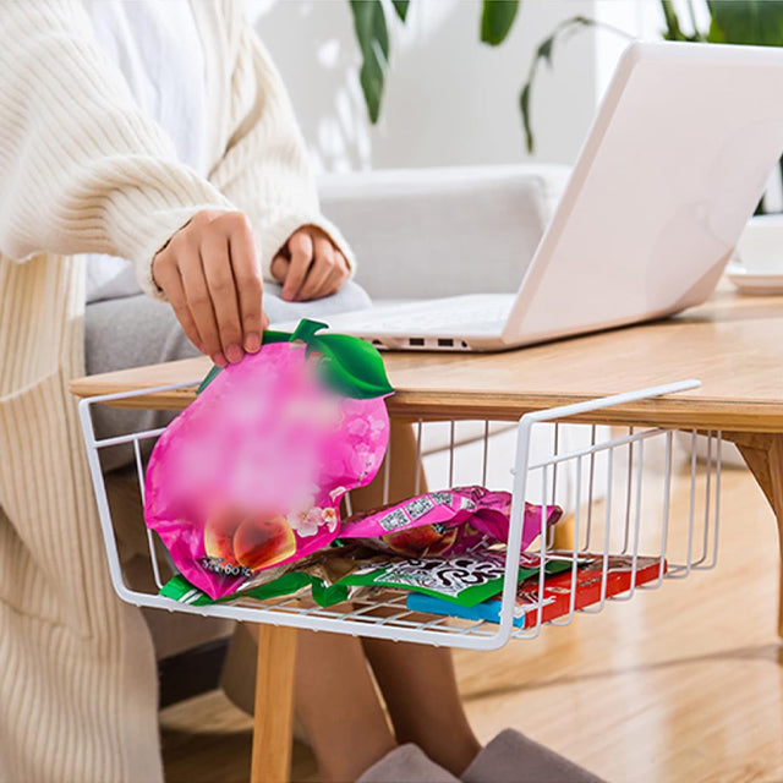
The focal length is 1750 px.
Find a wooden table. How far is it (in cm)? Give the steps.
Pixel: (551, 382)
Opposite edges: (76, 392), (781, 343)
Size in pixels = √((781 − 76)² + (392 − 343)²) = 707 px
Actual size ≈ 51.1 cm
Distance = focal length × actual size / size in pixels = 1750 × 51.1 / 707 = 126.5 cm
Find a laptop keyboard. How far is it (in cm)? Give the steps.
Pixel: (438, 315)
Opposite edges: (351, 322), (510, 308)
Size in pixels = √((510 − 351)² + (322 − 308)²) = 160 px
Actual size ≈ 13.9 cm
Distance = focal length × actual size / size in pixels = 1750 × 13.9 / 160 = 152.0 cm
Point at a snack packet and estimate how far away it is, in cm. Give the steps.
Pixel: (267, 458)
Opposite edges: (174, 563), (365, 343)
Size in pixels = √((365 − 174)² + (563 − 343)²) = 291 px
Actual size ≈ 20.7 cm
Distance = focal length × actual size / size in pixels = 1750 × 20.7 / 291 = 124.5 cm
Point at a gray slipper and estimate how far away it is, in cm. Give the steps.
Pixel: (406, 768)
Opposite edges: (367, 770), (458, 778)
Size in pixels = √((458 − 367)² + (778 − 770)²) = 91 px
Actual size ≈ 7.7 cm
Distance = focal length × actual size / size in pixels = 1750 × 7.7 / 91 = 148.1 cm
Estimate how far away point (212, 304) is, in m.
1.298
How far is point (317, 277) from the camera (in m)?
1.767
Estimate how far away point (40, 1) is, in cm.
156.4
